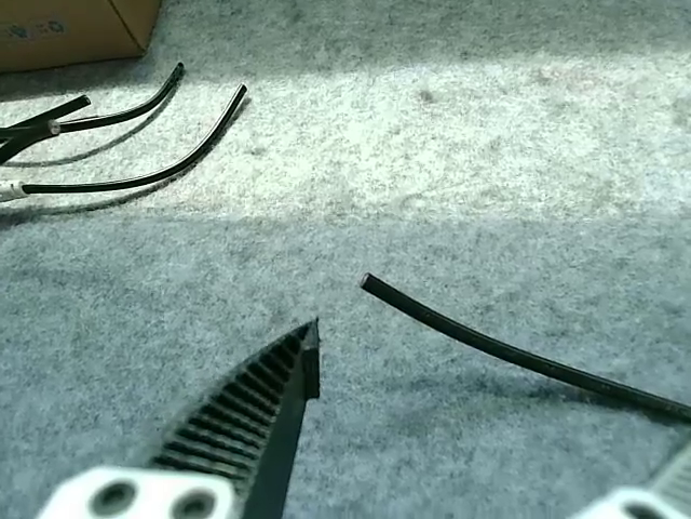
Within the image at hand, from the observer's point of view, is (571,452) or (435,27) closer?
(571,452)

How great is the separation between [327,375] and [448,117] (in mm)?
127

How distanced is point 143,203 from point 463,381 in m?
0.162

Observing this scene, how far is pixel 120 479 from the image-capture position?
7.4 cm

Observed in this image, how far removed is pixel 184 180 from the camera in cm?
23.0

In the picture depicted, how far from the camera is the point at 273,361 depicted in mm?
110

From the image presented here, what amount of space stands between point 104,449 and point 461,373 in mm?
131

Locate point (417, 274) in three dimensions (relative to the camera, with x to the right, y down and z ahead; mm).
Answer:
(28, 6, 187)

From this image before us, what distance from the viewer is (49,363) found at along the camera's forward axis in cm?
19.7

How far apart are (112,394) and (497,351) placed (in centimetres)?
14.2

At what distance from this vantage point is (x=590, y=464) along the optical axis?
0.150 m

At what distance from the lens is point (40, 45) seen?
274 mm

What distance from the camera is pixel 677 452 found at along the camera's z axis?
147 millimetres

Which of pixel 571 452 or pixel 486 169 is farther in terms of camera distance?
pixel 486 169

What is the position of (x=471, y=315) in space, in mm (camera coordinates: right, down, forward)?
(46, 20, 176)

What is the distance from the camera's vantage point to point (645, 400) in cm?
15.3

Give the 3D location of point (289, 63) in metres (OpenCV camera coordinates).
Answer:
(-0.028, -0.102, 0.255)

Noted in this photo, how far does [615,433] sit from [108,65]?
30.1cm

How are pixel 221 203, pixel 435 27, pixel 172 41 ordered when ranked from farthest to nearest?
1. pixel 172 41
2. pixel 435 27
3. pixel 221 203

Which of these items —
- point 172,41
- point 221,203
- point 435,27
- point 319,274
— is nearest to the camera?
point 319,274

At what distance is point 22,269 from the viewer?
0.724 ft

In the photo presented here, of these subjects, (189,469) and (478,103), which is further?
(478,103)

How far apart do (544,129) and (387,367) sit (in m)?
0.123
